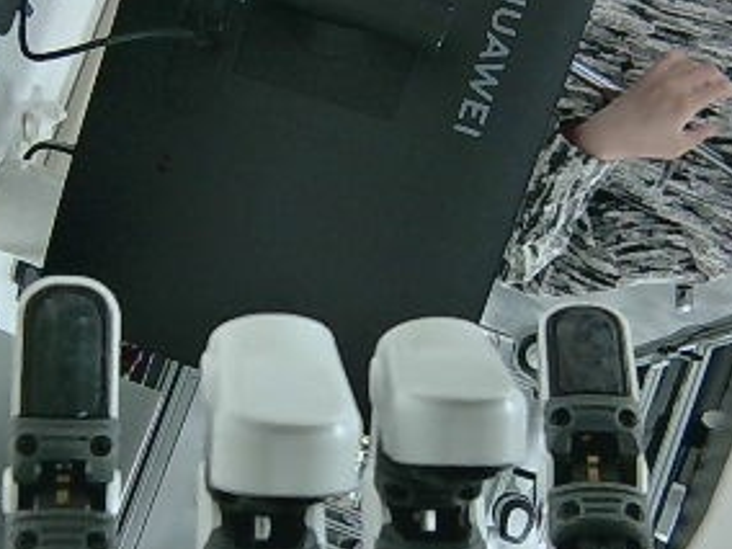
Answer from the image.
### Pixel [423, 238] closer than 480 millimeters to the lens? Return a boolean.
false

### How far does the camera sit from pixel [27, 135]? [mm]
Approximately 1006 millimeters.

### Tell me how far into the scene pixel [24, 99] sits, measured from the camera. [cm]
Its depth is about 99.5 centimeters.

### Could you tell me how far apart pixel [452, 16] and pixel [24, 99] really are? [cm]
Estimated: 39.1 centimeters.

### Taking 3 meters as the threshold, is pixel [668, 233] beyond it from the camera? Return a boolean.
false

